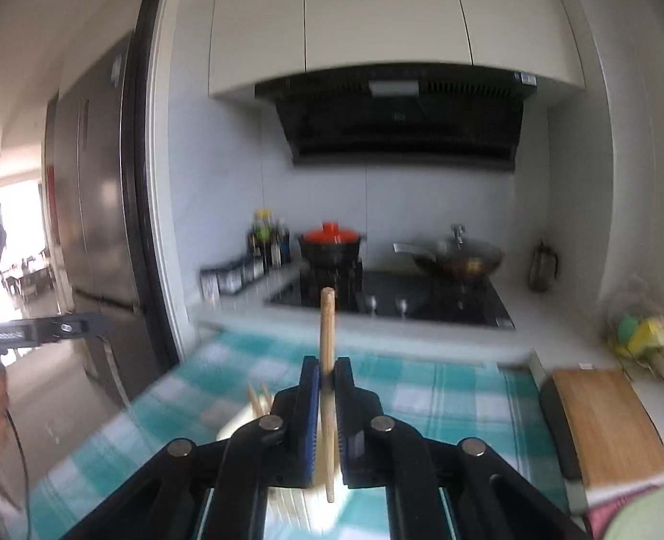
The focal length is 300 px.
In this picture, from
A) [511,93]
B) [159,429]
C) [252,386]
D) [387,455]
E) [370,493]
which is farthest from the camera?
[511,93]

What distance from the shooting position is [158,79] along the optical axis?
0.636 m

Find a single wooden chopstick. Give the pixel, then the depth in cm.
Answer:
[328, 324], 13.4 cm

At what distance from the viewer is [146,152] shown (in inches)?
27.49

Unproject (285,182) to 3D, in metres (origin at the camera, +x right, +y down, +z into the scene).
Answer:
(-0.212, -0.399, 1.301)

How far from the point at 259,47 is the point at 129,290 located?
3.220 ft

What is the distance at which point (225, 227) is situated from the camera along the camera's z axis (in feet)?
3.577

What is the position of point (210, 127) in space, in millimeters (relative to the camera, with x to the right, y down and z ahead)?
(-439, -527, 924)

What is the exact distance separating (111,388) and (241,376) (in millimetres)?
1349

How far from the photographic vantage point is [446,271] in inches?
31.84

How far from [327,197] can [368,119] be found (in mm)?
410

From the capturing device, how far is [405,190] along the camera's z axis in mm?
1159

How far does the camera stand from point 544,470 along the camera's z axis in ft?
1.034

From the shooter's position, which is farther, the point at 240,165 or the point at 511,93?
the point at 240,165

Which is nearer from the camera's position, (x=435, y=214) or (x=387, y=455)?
(x=387, y=455)

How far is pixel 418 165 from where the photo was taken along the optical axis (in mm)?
1113

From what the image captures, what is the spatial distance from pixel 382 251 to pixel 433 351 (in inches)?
25.34

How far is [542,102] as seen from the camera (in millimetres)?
784
